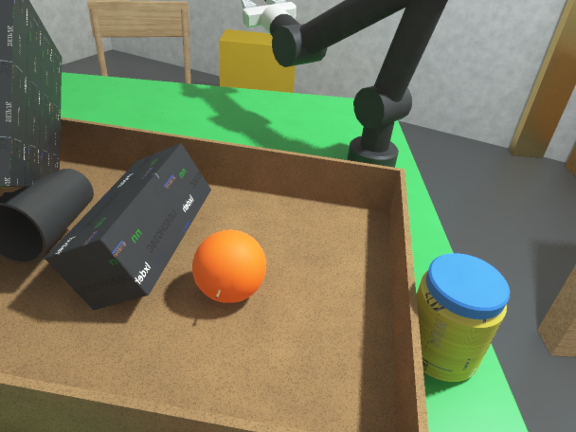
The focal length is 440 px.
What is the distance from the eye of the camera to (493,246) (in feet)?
6.865

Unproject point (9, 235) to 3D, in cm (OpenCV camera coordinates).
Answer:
(-29.6, 2.0, 48.6)

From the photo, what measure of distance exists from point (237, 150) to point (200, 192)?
9.8cm

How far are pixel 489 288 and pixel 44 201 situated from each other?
44.1 cm

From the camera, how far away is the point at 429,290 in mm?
401

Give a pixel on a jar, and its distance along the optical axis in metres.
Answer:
[459,315], 0.381 metres

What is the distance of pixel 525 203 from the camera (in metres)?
2.426

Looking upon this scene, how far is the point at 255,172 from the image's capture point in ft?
2.149

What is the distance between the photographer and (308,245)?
0.580 metres

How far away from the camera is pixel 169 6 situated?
6.533 ft

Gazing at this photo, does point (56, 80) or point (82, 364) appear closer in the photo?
point (82, 364)

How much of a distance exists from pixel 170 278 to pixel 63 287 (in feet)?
0.363

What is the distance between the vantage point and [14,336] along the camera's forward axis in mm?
444

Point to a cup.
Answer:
[42, 207]

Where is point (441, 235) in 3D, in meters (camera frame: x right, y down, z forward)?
(0.218, 0.028, 0.622)

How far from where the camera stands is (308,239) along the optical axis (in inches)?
23.26

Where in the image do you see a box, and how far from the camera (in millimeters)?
[132, 230], 449 millimeters

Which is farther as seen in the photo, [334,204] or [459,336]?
[334,204]

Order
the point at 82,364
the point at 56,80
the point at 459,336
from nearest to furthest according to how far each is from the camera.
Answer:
1. the point at 459,336
2. the point at 82,364
3. the point at 56,80

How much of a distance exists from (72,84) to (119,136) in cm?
39.9
